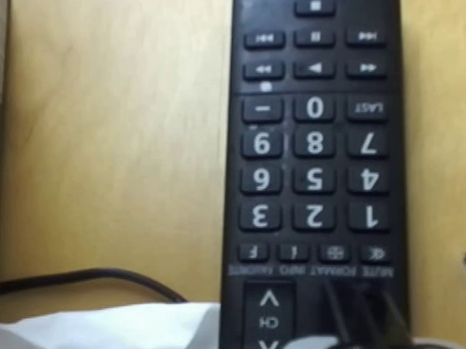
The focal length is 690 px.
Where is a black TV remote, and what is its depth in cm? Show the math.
Position in the image: (315, 154)
Endpoints: (228, 148), (404, 148)
Apparent span = 404 − 228 = 176 px
Real span ≈ 4.9 cm
Depth = focal length × real span ÷ apparent span = 690 × 4.9 ÷ 176 = 19.2 cm
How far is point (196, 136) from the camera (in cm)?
22.3
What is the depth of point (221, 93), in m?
0.23
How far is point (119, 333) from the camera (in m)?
0.20
